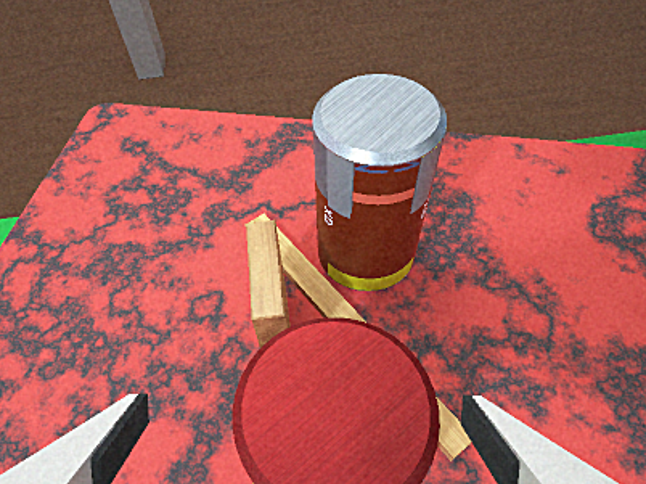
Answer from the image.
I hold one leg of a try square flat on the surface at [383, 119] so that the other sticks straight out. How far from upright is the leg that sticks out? 0 deg
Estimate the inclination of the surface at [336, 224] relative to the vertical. 0 deg
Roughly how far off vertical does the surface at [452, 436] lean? 90 deg
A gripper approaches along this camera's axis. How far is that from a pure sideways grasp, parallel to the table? 54 deg
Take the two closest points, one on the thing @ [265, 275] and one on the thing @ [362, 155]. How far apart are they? 1 inch
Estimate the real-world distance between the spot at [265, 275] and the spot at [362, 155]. 3 inches
